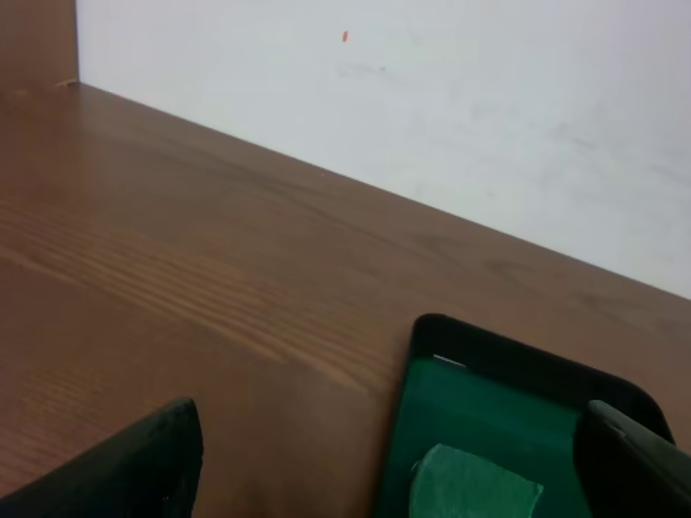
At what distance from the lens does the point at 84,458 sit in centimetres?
7.1

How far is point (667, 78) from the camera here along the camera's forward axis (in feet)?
1.518

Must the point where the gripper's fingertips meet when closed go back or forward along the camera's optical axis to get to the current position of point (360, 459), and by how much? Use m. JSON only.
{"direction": "forward", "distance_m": 0.182}

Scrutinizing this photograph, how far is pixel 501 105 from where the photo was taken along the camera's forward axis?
52.4cm

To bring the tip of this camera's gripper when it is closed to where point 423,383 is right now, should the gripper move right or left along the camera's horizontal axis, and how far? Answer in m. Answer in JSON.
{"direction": "right", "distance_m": 0.049}

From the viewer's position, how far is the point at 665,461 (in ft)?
0.209

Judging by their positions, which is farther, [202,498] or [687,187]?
[687,187]

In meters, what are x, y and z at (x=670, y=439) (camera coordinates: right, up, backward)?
(0.215, -0.120, -0.289)

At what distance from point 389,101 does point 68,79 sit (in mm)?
444

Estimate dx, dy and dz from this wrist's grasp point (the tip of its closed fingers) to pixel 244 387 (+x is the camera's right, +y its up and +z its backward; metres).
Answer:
(-0.072, -0.048, -0.209)

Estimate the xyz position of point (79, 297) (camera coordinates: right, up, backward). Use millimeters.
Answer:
(-182, -26, -339)

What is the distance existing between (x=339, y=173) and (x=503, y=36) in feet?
0.840

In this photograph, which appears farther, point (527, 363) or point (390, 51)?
point (390, 51)

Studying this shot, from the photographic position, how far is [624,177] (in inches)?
20.49

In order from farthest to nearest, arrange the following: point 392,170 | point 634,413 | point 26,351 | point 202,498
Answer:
point 392,170 > point 634,413 > point 26,351 > point 202,498

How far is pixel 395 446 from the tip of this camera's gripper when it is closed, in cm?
20.6

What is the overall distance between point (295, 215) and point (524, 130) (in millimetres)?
282

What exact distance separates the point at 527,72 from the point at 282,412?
437 millimetres

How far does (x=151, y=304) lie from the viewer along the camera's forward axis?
349 mm

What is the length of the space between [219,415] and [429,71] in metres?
0.430

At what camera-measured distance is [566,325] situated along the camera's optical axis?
1.468ft

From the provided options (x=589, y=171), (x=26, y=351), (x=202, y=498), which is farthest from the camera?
(x=589, y=171)

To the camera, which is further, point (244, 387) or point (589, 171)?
point (589, 171)

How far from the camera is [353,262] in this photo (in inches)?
17.95

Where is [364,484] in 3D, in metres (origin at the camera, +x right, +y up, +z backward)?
(0.011, -0.128, -0.264)

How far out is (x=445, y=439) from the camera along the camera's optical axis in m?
0.298

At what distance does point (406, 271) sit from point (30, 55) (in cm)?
53.4
